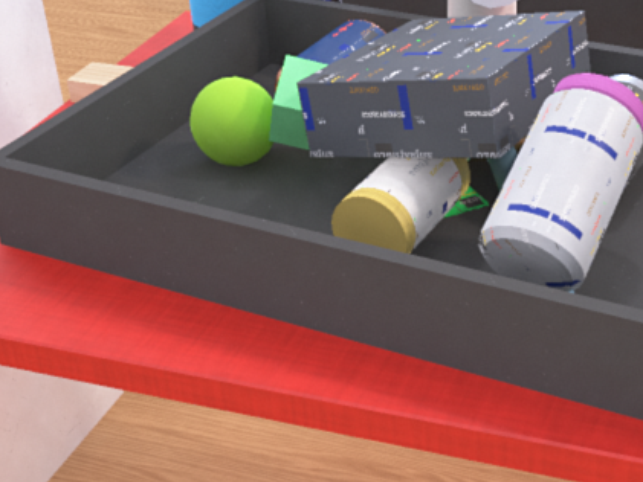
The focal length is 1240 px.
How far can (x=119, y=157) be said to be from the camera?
1114mm

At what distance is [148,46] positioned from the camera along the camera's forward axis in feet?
4.474

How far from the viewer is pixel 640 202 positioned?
1004 mm

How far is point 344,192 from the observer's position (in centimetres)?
105.2

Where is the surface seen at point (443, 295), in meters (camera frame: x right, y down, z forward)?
(0.080, 0.035, 0.811)

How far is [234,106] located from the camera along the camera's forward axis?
1059 millimetres

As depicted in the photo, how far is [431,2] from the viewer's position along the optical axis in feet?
5.316

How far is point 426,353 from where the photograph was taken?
2.771 ft

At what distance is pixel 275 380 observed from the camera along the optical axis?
2.766 feet

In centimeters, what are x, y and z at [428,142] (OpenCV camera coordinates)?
(8.0, -7.3, 92.7)

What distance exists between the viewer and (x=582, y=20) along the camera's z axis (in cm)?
103.2

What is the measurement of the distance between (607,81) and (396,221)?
181mm

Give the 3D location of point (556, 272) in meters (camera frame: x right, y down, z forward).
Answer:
(0.157, 0.021, 0.821)
